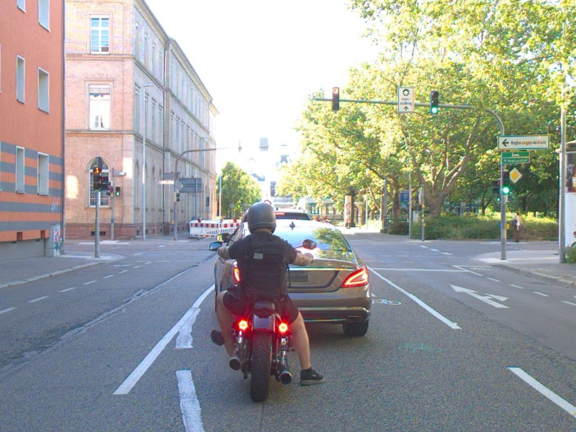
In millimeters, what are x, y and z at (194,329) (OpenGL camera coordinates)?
(-1274, -1470, -11395)

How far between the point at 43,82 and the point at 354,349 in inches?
905

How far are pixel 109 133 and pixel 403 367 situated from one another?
41846mm

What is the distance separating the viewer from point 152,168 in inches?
2170

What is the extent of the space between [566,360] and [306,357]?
3233 mm

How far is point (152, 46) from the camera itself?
181 ft

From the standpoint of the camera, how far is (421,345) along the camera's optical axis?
9.92 meters

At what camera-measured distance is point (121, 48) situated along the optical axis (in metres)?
48.3

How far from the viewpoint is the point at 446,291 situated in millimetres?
17342

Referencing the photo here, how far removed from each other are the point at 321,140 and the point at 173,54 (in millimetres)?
19045

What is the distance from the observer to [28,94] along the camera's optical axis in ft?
89.4

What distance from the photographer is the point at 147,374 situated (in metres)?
8.22

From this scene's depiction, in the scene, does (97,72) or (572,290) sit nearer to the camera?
(572,290)

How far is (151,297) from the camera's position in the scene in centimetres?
1602

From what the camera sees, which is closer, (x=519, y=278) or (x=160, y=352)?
(x=160, y=352)

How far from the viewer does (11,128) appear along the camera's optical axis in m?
25.5

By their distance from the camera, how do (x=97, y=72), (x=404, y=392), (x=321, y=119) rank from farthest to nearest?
(x=321, y=119)
(x=97, y=72)
(x=404, y=392)

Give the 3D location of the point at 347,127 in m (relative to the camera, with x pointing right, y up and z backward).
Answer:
(4.99, 7.13, -70.01)

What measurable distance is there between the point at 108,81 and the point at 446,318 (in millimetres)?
38936

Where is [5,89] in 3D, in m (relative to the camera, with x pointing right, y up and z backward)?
(-8.40, 3.58, -24.91)

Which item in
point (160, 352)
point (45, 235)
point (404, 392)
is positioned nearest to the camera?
point (404, 392)

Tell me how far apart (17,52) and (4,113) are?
2.26m

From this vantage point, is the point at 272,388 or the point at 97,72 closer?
the point at 272,388
